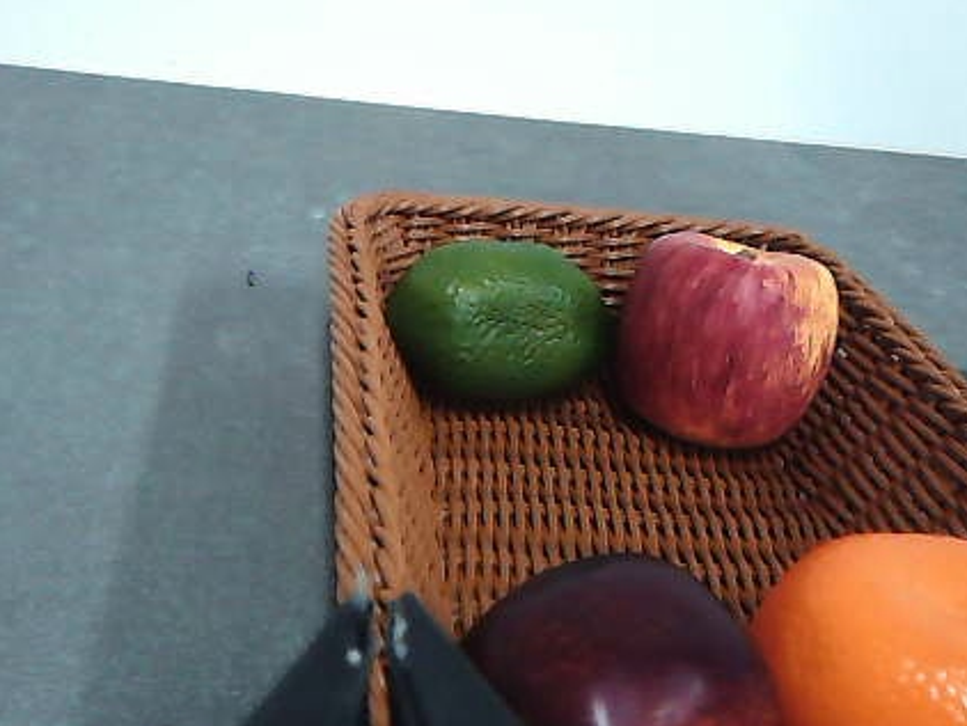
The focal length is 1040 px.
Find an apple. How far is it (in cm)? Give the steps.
Position in the image: (729, 324)
Opposite edges: (622, 321), (828, 366)
Apparent size = sqrt((828 - 622)^2 + (366 - 321)^2) = 211 px
Actual size ≈ 6.8 cm
Depth = focal length * actual size / apparent size = 1040 * 6.8 / 211 = 33.5 cm
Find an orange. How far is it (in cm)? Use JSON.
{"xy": [926, 656], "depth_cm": 21.3}
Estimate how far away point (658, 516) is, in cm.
33.7
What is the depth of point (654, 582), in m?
0.216
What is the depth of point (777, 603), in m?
0.240
